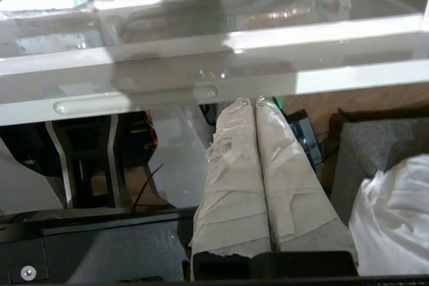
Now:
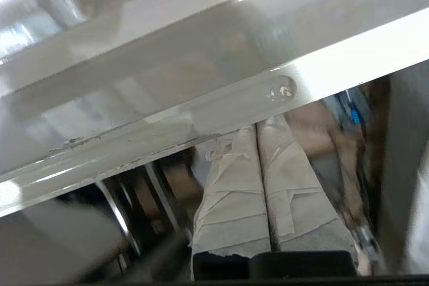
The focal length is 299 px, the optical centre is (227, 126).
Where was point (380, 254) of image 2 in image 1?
out of view
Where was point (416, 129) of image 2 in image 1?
[352, 180]
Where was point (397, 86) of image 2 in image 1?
[344, 141]
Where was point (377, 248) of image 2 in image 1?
out of view
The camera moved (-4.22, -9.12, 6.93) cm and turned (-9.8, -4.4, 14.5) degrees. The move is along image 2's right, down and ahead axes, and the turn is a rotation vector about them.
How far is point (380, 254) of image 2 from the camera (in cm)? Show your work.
In image 1: out of view, so can't triangulate
Estimated depth: about 134.8 cm
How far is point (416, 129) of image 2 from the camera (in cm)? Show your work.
In image 1: (352, 180)
Lens distortion: small
Corrected for the turn = (352, 180) rotated by (9.8, 4.4, -14.5) degrees = (382, 93)
Parallax in y = 93 - 129 = -36 px
Pixels from centre = 93 - 126 = -33 px
Depth = (focal length * move down - pixels from centre * move ahead) / parallax = (299 * (-9.12) - (-33) * 6.93) / (-36) = (-2726.88 - (-228.69)) / (-36) = -2498.19 / (-36) = 69.4 cm
